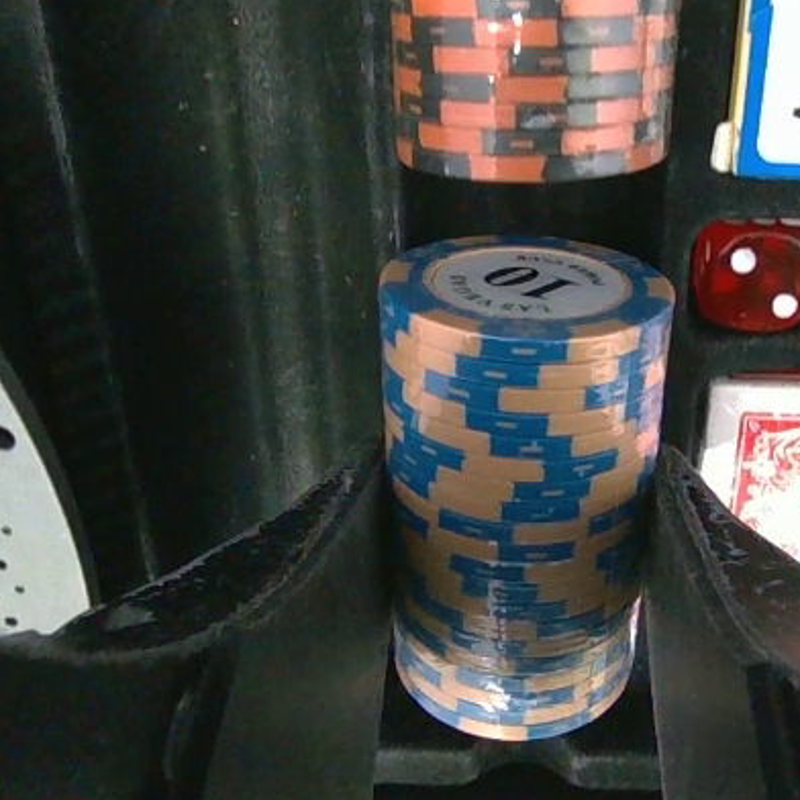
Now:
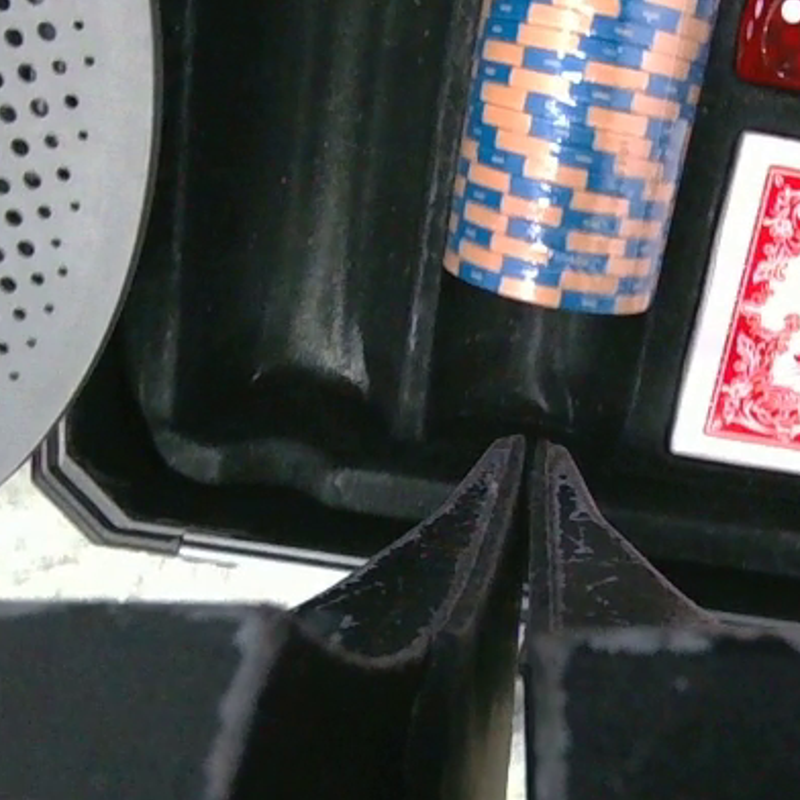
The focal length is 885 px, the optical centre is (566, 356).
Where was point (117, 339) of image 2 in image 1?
hidden
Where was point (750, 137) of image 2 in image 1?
[717, 389]
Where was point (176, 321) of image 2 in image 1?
hidden
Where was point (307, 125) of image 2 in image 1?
[262, 412]
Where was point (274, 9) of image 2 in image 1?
[203, 319]
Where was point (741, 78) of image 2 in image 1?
[701, 327]
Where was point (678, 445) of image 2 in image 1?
hidden
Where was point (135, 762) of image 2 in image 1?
on the gripper
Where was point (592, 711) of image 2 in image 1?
on the gripper
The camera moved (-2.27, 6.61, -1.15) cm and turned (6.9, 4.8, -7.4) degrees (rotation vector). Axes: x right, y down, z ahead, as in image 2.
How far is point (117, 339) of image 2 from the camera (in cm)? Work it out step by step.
In image 1: hidden, so can't triangulate
Depth ≈ 15.5 cm
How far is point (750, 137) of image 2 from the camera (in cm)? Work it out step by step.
In image 1: (717, 389)
Lens distortion: small
Corrected for the turn = (717, 389) rotated by (-6.9, -4.8, 7.4) degrees = (631, 510)
Shift in y = 510 - 137 = 373 px
Pixels from centre = 510 - 356 = 154 px
Depth = (focal length × move down - pixels from centre × move ahead) / shift = (885 × 6.61 - 154 × (-1.15)) / 373 = (5849.85 - (-177.1)) / 373 = 6026.95 / 373 = 16.2 cm
